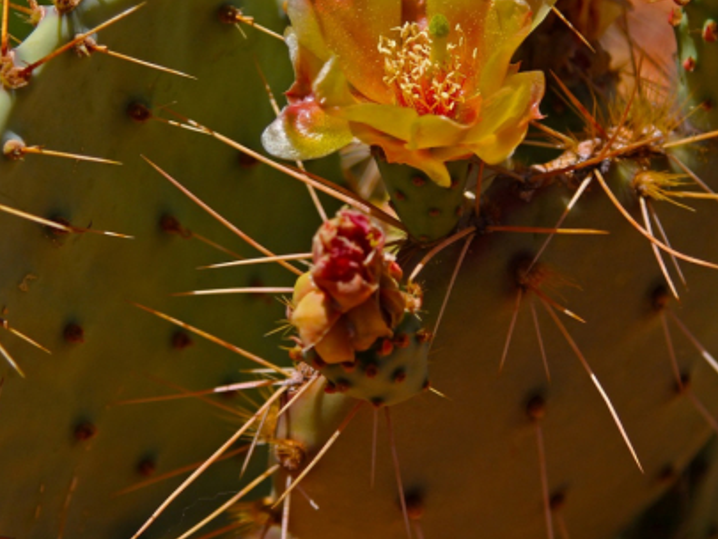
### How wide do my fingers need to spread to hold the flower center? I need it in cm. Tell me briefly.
Something like 2.1 cm.

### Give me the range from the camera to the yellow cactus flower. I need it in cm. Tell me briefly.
It's roughly 35.6 cm from the lens.

